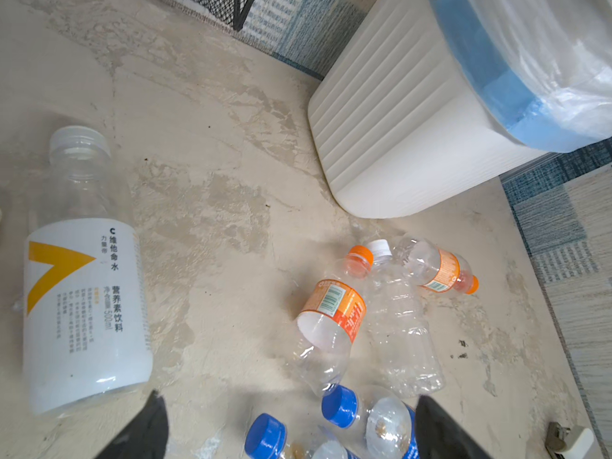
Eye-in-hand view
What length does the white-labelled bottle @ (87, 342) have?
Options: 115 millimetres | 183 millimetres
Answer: 183 millimetres
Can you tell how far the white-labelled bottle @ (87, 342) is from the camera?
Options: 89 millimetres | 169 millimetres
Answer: 169 millimetres
